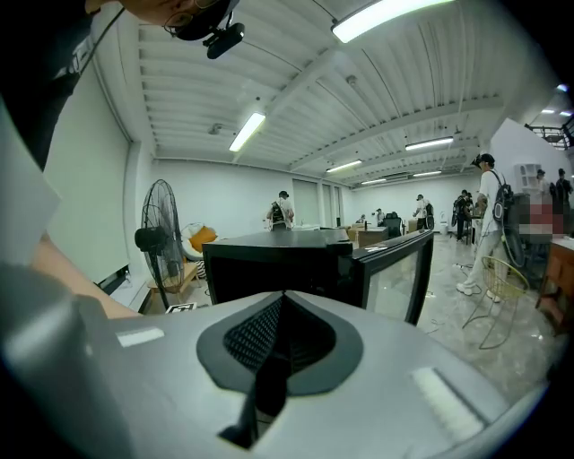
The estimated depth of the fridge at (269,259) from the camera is 30.8 cm.
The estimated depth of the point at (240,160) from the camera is 401.7 cm.
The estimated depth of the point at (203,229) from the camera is 318.4 cm.
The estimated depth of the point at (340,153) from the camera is 404.5 cm.
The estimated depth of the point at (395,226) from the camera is 338.3 cm.
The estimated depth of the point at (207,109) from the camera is 185.8 cm.
